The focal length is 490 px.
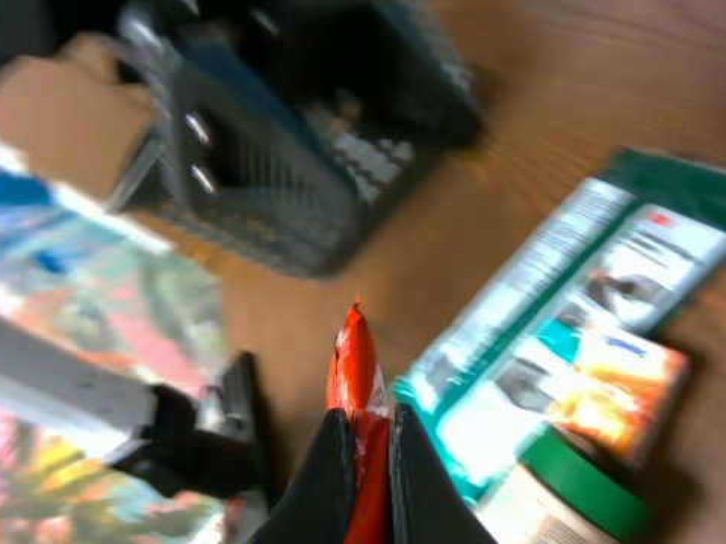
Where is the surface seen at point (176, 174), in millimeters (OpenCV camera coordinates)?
(-70, -37, 183)

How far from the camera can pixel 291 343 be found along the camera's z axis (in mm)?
663

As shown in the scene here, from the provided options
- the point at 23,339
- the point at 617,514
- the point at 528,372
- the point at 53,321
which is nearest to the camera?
the point at 617,514

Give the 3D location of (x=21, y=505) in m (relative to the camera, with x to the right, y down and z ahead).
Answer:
(-0.749, 0.514, 1.071)

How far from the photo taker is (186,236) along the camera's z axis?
1.025 meters

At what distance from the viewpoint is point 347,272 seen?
0.652 m

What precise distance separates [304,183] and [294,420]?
1.508ft

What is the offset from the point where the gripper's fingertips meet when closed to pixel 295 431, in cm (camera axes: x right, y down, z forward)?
(-7.7, 14.8, 46.7)

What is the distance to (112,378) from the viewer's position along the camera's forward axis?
1.462 feet

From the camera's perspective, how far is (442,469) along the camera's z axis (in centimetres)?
7.3

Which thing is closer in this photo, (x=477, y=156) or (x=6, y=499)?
(x=477, y=156)

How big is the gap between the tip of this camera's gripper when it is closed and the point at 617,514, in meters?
0.225

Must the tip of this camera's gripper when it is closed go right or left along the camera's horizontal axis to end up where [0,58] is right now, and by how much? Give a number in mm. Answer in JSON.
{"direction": "left", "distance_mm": 167}

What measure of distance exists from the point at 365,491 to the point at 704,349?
0.310m

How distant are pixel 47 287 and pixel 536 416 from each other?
38.84 inches

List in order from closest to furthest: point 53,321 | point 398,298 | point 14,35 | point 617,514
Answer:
point 14,35 → point 617,514 → point 398,298 → point 53,321

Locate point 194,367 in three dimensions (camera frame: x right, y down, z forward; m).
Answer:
(-0.385, 0.220, 1.121)

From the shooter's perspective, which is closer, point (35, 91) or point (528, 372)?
point (528, 372)

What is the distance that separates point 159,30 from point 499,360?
1.057 ft

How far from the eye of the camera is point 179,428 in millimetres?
477

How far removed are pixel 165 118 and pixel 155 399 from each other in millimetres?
373

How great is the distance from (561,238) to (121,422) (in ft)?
1.346

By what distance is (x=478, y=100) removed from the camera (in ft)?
2.056

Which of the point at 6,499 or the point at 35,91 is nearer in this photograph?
the point at 35,91

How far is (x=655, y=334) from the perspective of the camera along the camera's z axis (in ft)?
1.068

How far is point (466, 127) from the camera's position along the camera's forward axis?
0.678ft

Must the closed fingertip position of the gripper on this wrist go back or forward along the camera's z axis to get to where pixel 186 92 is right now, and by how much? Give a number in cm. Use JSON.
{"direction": "forward", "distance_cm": 6.4}
